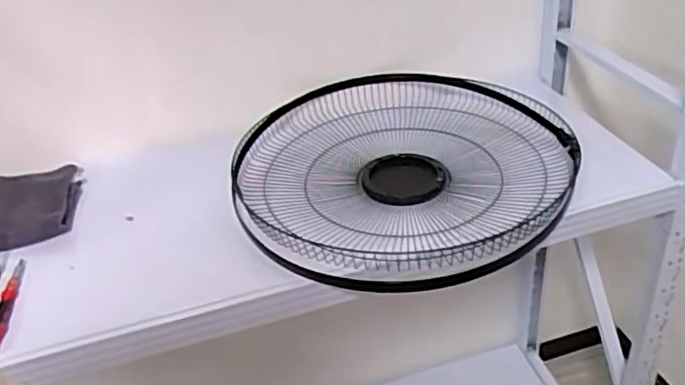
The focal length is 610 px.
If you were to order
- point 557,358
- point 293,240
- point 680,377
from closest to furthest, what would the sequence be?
point 293,240 → point 680,377 → point 557,358

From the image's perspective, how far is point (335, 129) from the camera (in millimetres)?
1083

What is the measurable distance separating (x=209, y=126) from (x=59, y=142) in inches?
9.67

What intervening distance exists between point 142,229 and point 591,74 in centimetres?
92.0

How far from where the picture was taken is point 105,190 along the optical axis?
1063 mm

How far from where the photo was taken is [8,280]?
84.9 cm

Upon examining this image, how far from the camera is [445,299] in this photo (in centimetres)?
160.3

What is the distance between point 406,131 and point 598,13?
48.3cm

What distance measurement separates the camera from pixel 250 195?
0.91m

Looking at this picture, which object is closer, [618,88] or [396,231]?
[396,231]

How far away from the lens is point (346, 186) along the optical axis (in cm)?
92.6

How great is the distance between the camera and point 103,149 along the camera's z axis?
3.427 ft

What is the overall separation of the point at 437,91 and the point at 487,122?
0.438 ft

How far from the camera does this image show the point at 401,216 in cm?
86.5

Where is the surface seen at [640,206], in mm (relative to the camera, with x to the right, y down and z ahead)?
(434, 20, 866)

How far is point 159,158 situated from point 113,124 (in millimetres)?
92

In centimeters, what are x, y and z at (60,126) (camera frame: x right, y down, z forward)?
(-46.3, -11.0, 101.6)

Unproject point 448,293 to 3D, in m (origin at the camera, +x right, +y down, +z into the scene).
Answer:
(0.277, 0.259, 1.587)

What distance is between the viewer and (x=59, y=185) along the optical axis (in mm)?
984

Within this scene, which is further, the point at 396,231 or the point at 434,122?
the point at 434,122

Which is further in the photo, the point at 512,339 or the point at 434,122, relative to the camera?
the point at 512,339

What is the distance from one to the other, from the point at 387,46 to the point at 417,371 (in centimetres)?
85.1

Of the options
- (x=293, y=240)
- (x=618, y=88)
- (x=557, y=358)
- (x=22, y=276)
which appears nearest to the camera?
(x=293, y=240)
